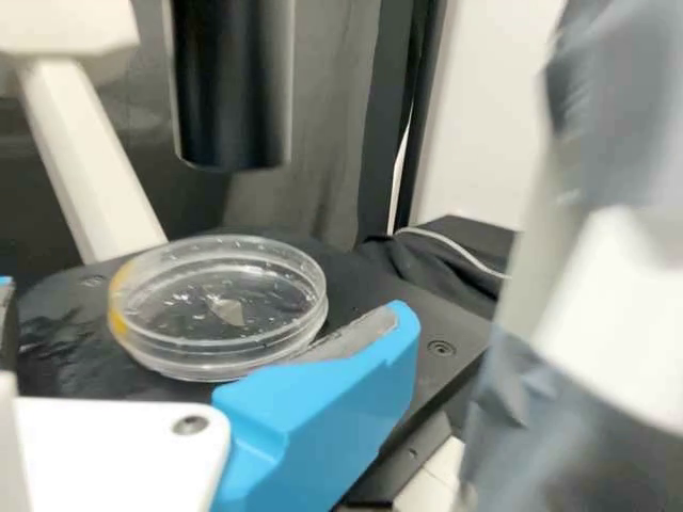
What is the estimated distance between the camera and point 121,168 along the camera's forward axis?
0.283 m

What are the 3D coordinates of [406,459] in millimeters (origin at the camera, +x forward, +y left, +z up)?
(168, -23, -71)

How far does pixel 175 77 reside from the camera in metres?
0.156

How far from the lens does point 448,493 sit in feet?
0.512

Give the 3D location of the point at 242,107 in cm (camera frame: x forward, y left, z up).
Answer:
(15.5, 3.2, 4.8)

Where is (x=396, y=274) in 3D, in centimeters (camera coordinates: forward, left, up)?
(66.3, -7.6, -2.7)

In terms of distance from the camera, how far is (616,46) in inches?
2.73

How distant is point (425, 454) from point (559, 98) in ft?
0.425

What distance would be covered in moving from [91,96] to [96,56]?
0.092 ft

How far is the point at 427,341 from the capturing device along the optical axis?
21.4 cm

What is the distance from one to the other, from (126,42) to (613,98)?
1.030ft

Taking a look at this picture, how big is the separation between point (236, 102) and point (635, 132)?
11.8 cm

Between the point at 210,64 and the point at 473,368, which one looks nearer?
the point at 210,64

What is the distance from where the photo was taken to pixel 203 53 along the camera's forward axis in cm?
14.6

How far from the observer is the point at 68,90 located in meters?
0.277

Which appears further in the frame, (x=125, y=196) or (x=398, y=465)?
(x=125, y=196)

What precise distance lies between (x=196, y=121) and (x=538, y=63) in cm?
74.4

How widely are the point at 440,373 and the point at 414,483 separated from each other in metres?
0.048

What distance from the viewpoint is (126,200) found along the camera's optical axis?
0.280 metres

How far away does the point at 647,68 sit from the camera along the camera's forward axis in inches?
2.54

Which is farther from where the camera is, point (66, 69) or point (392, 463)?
point (66, 69)
